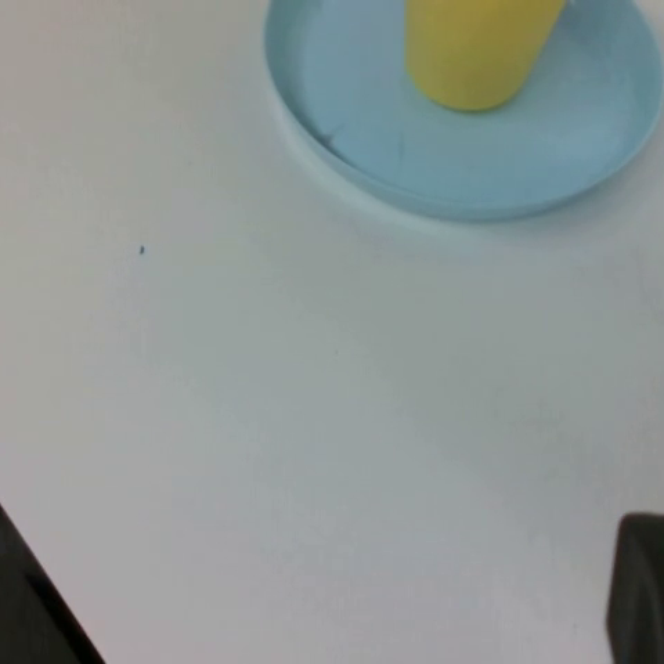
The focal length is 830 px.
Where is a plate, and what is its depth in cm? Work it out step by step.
Pixel: (376, 137)
Endpoints: (289, 110), (659, 110)
Span in the image = 659 - 289 = 370 px
Physical span ≈ 16.4 cm
Depth = focal length * physical span / span in the image = 830 * 16.4 / 370 = 36.8 cm
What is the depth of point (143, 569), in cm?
28.5
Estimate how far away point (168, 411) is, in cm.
31.1
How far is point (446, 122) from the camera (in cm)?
37.5
